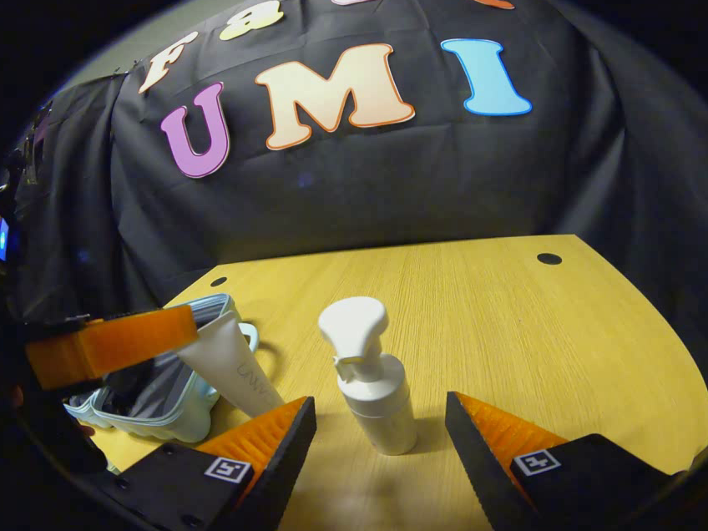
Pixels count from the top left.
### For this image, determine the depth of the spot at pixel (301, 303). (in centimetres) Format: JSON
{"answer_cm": 53.4}

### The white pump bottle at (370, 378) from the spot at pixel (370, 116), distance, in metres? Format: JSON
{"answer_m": 0.637}

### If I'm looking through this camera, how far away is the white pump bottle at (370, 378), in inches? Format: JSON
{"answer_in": 5.6}

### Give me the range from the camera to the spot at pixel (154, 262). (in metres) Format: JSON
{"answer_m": 0.955}

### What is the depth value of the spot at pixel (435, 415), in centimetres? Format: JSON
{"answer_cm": 23.3}

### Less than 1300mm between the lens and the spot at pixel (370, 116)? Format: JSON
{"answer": true}

